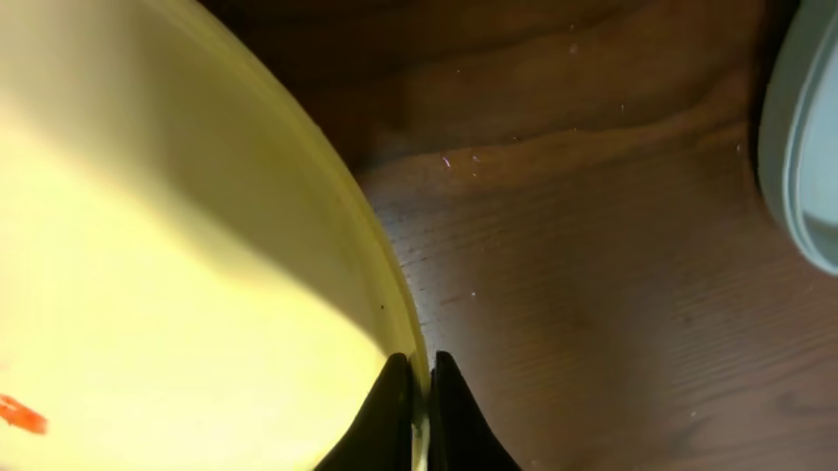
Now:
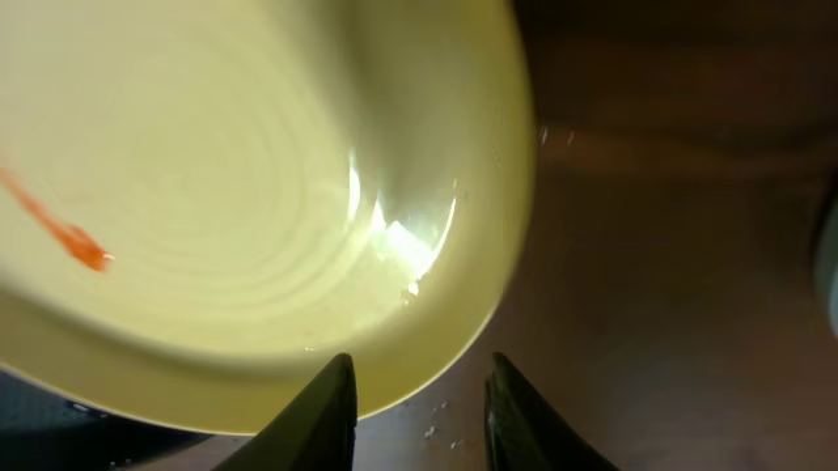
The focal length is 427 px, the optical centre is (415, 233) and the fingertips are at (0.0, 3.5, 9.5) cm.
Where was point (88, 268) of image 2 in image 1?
[30, 433]
